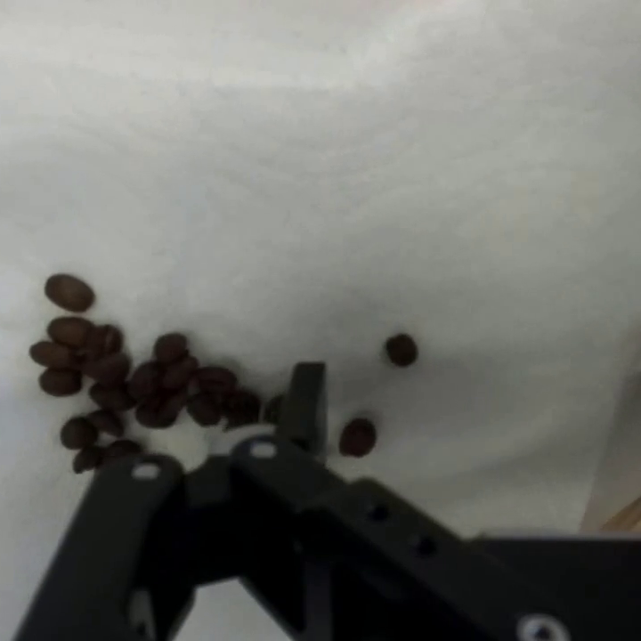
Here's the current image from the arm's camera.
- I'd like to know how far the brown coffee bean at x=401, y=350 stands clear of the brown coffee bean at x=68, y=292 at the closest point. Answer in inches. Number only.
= 3
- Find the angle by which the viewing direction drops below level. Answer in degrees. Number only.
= 64
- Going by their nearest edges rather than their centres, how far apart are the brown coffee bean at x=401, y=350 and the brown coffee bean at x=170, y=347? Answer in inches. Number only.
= 2
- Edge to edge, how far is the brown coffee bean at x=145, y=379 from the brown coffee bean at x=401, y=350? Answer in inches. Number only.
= 2
